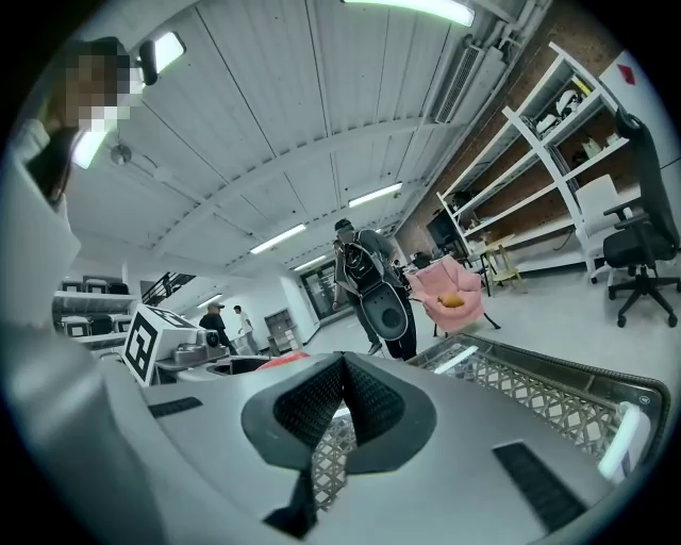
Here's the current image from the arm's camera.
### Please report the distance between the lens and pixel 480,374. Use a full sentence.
The estimated depth of pixel 480,374 from the camera is 29 cm.

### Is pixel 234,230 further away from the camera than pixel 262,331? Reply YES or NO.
NO.

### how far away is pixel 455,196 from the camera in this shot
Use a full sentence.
The camera is separated from pixel 455,196 by 252 cm.

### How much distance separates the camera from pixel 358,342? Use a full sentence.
As far as I can tell, pixel 358,342 is 320 cm from the camera.

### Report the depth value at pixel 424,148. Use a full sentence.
From where the picture was taken, pixel 424,148 is about 261 cm away.

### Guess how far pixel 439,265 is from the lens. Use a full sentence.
The camera sees pixel 439,265 at a depth of 188 cm.

